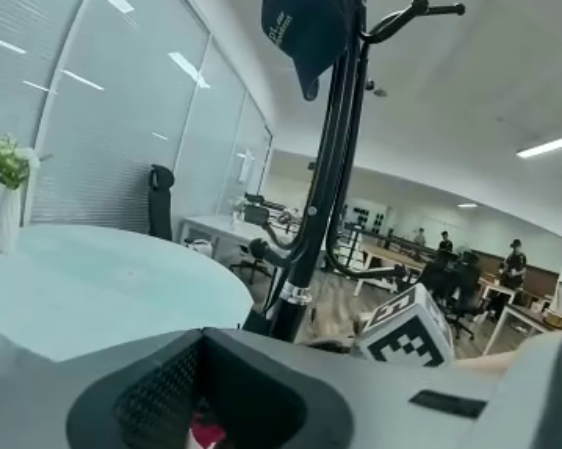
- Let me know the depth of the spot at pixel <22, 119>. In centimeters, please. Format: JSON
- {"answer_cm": 52}
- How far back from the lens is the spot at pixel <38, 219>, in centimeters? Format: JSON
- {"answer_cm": 72}
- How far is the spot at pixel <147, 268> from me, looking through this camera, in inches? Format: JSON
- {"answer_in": 31}
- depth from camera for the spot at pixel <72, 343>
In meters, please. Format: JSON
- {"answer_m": 0.31}
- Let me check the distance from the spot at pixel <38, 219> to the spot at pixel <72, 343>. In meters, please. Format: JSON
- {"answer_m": 0.86}
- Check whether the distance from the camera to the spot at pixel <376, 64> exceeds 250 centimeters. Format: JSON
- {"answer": true}
